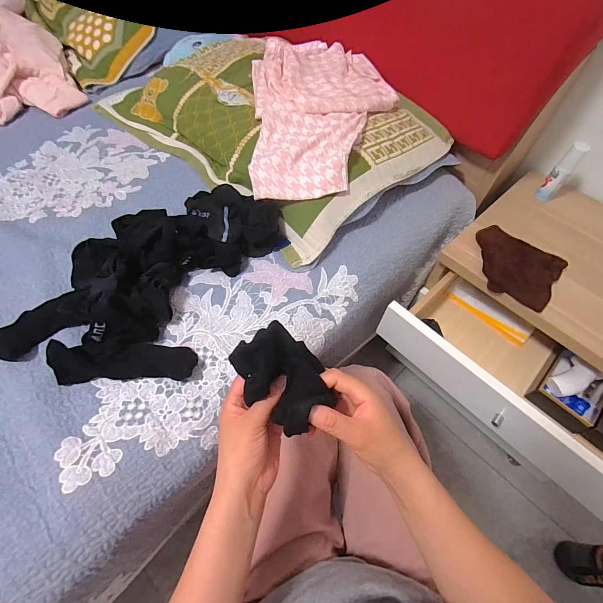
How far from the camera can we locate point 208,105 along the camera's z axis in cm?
68.7

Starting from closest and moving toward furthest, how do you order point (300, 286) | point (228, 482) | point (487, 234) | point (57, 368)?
point (228, 482) → point (57, 368) → point (300, 286) → point (487, 234)

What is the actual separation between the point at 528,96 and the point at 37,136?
1.01m

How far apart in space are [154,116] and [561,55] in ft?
2.62

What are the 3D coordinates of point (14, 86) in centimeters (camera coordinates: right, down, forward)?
(-68.4, -51.2, 77.2)

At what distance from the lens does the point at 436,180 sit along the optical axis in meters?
0.69

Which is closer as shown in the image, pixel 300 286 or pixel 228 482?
pixel 228 482

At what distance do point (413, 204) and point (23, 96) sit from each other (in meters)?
0.95

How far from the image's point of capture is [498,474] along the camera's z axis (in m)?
0.91

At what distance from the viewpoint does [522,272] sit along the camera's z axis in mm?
574

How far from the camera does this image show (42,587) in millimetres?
350

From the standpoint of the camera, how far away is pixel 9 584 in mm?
342

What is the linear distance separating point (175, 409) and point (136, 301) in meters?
0.16

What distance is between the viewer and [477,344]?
0.68 meters

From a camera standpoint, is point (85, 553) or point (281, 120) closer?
point (85, 553)

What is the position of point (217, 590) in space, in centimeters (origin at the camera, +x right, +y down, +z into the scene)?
(-7.2, 24.8, 27.7)

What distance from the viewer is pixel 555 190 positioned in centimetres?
68.6

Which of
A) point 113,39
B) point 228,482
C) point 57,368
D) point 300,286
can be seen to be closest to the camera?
point 228,482

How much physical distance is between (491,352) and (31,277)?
2.850 ft

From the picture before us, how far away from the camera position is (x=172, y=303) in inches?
20.43

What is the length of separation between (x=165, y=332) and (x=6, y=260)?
326 mm

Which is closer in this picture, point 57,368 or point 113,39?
point 57,368

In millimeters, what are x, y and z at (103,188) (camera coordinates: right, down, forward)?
(-408, -231, 664)
